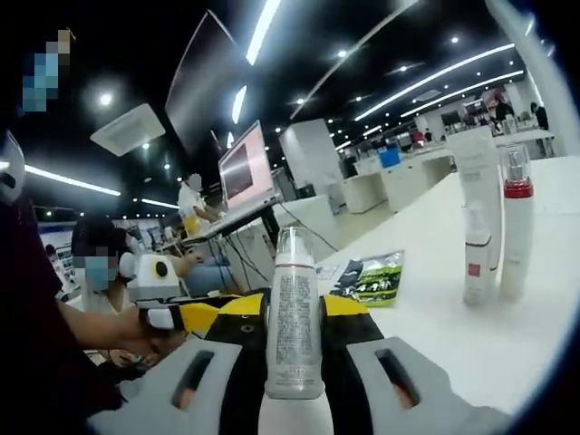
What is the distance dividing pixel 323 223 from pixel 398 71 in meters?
3.722

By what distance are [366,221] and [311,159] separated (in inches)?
89.42

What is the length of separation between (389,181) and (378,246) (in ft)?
8.317

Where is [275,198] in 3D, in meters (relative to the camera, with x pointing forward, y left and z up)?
(0.525, 0.051, 0.039)

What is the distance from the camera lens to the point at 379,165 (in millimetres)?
2749

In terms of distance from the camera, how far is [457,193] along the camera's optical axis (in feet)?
1.529

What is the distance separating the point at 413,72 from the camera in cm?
272.7

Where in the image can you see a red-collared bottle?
[517, 222]

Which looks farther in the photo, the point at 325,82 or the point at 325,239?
the point at 325,82

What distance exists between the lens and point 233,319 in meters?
0.080

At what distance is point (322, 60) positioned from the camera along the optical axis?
236.7 cm

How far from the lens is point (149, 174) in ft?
11.957

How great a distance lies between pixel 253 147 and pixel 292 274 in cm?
54.9

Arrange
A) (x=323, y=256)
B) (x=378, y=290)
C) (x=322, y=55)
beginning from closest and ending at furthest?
(x=378, y=290)
(x=323, y=256)
(x=322, y=55)

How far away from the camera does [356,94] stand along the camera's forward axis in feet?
12.684

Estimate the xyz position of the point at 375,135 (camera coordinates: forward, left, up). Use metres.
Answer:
(4.964, -2.411, 2.285)

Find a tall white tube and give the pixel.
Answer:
(478, 217)

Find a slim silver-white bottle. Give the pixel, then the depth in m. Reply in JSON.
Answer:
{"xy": [294, 340], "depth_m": 0.075}

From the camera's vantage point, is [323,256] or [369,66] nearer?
[323,256]

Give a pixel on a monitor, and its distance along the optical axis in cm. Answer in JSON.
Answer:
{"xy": [244, 168], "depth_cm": 63.7}

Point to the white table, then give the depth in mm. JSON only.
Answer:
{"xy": [435, 335], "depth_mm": 129}

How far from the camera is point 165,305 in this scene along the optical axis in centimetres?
15.2
